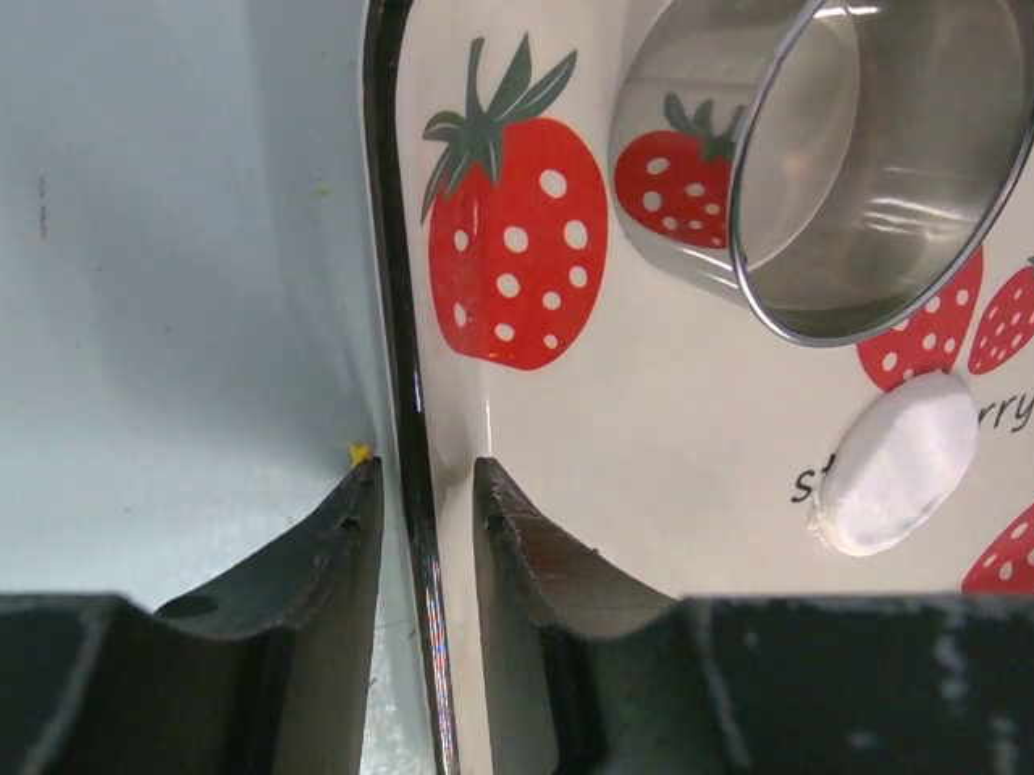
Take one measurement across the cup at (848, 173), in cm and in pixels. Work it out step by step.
Physical size ≈ 8.1 cm
Edges: (613, 173), (1018, 173)
Size in pixels = 1018 − 613 = 405 px
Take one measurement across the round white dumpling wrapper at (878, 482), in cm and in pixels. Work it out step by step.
Physical size ≈ 6.3 cm
Edges: (822, 539), (968, 393)
Size in pixels = √((968 − 822)² + (539 − 393)²) = 206 px
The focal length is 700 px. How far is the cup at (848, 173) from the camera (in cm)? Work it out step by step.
Distance from the camera = focal length × physical size / size in pixels = 700 × 8.1 / 405 = 14.0 cm
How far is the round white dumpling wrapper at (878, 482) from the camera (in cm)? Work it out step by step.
Distance from the camera = focal length × physical size / size in pixels = 700 × 6.3 / 206 = 21.4 cm
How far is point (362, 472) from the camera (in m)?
0.133
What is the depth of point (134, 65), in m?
0.105
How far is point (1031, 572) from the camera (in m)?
0.288
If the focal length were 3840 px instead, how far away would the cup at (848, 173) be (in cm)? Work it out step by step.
Distance from the camera = focal length × physical size / size in pixels = 3840 × 8.1 / 405 = 76.8 cm
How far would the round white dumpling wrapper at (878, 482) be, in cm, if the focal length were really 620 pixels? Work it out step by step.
Distance from the camera = focal length × physical size / size in pixels = 620 × 6.3 / 206 = 19.0 cm
